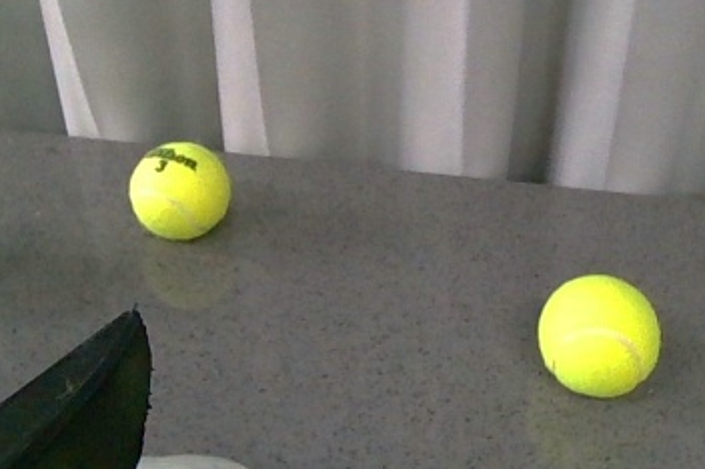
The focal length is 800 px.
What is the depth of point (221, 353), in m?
0.49
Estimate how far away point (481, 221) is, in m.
0.61
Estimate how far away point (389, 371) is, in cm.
47.5
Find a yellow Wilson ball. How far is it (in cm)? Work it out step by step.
Pixel: (183, 189)
Edge pixels: (129, 191), (229, 191)
Span in pixels = 229 − 129 = 100 px
True span ≈ 6.9 cm
Distance = focal length × true span / span in pixels = 800 × 6.9 / 100 = 55.2 cm
